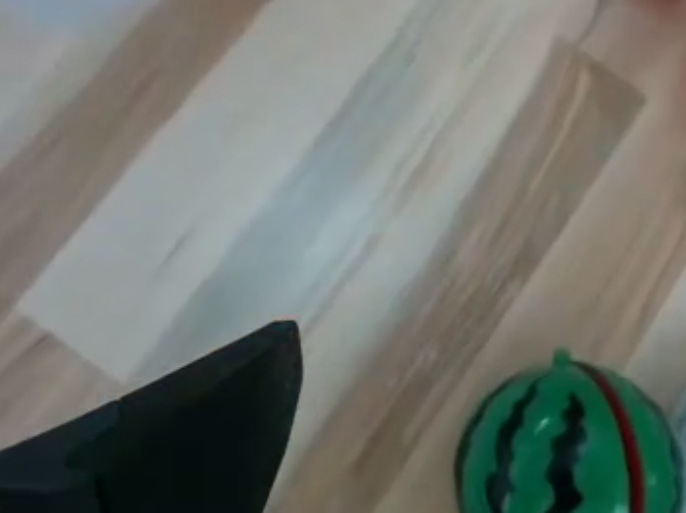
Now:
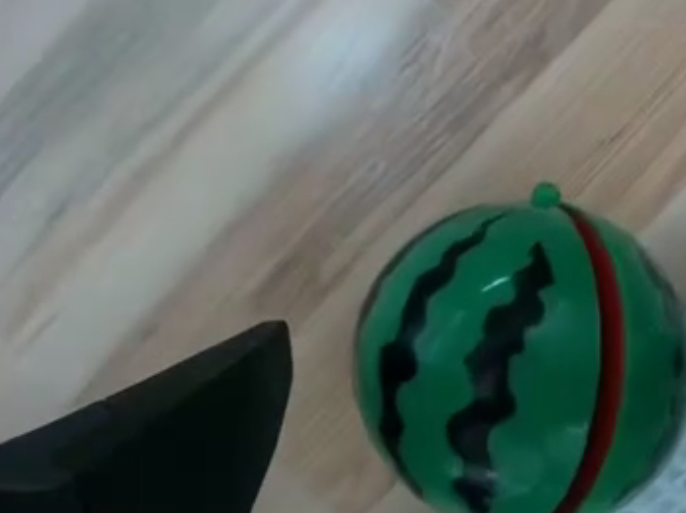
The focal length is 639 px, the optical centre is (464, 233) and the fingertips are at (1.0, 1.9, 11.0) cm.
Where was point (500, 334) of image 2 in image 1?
[558, 454]
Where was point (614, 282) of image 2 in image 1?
[622, 407]
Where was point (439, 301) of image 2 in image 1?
[518, 440]
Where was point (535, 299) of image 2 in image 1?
[579, 427]
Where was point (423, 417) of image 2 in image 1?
out of view
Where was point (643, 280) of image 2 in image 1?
[640, 403]
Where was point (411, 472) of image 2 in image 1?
out of view
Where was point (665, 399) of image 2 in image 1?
[668, 479]
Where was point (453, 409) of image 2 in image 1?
[543, 511]
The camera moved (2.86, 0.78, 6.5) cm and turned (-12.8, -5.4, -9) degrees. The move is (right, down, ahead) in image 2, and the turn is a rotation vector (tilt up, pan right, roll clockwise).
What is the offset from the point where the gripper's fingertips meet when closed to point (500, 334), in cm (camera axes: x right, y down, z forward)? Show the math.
In image 1: (558, 454)
Lens distortion: small
Without the rotation = (558, 454) rotated by (12.8, 5.4, 9) degrees = (590, 322)
Parallax in x = 590 - 500 = 90 px
Pixels from centre = 590 - 464 = 126 px
Depth = (focal length * move right - pixels from centre * move ahead) / parallax = (639 * 2.86 - 126 * 6.5) / 90 = (1827.54 - 819) / 90 = 1008.54 / 90 = 11.2 cm
Right of the camera = (x - centre x) * depth / focal length = (500 - 464) * 11.2 / 639 = 0.6 cm
Down from the camera = (y - centre y) * depth / focal length = (334 - 233) * 11.2 / 639 = 1.8 cm
Offset = (right, down, depth) - fingertips = (0.6, 1.8, 11.2) - (1.0, 1.9, 11.0) = (-0.4, -0.1, 0.2) cm
Between the fingers? yes
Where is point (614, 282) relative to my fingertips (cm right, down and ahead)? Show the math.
In image 1: (622, 407)
Lens distortion: small
Without the rotation = (622, 407) rotated by (12.8, 5.4, 9) degrees = (662, 290)
Parallax in x = 662 - 614 = 48 px
Pixels from centre = 662 - 464 = 198 px
Depth = (focal length * move right - pixels from centre * move ahead) / parallax = (639 * 2.86 - 198 * 6.5) / 48 = (1827.54 - 1287) / 48 = 540.54 / 48 = 11.3 cm
Right of the camera = (x - centre x) * depth / focal length = (614 - 464) * 11.3 / 639 = 2.7 cm
Down from the camera = (y - centre y) * depth / focal length = (282 - 233) * 11.3 / 639 = 0.9 cm
Offset = (right, down, depth) - fingertips = (2.7, 0.9, 11.3) - (1.0, 1.9, 11.0) = (1.7, -1.0, 0.3) cm
Between the fingers? maybe
